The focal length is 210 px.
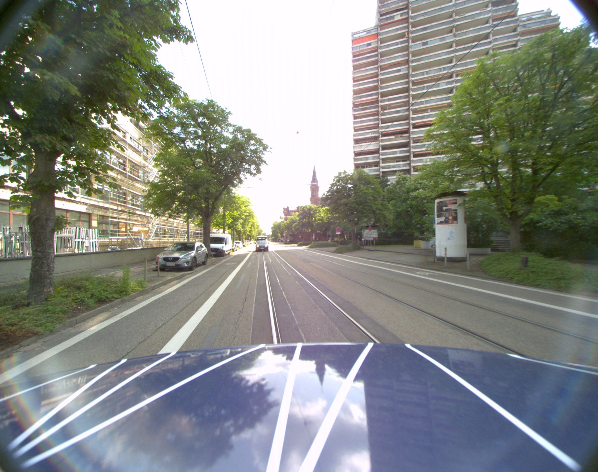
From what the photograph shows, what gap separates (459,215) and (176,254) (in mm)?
15763

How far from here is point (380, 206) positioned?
2396cm

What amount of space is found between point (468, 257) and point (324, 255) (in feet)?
34.7

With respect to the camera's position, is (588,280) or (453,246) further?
(453,246)

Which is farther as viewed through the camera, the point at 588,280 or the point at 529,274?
the point at 529,274

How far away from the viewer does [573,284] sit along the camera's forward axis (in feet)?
19.5

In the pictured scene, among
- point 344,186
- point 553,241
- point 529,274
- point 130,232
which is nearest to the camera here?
point 529,274

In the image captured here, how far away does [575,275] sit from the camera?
6078 mm

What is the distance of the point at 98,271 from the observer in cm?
1130

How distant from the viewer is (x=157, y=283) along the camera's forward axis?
8564mm

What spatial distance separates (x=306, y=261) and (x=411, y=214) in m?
23.6

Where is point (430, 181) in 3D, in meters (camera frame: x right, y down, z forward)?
(17.70, -7.69, 28.46)

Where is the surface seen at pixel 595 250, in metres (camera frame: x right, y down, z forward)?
(14.15, 0.57, 10.05)

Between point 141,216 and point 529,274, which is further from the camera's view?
point 141,216

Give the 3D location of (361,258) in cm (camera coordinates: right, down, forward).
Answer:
(487, 158, 1677)

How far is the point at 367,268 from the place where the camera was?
1124cm

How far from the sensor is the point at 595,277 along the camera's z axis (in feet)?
18.9

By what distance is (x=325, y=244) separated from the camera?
36854 mm

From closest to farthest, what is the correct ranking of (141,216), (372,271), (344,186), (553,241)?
(372,271)
(553,241)
(344,186)
(141,216)

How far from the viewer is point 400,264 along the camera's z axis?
41.7 feet

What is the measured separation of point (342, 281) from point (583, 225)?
1282 cm

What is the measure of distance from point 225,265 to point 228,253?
1084cm

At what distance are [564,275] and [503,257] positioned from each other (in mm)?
4465
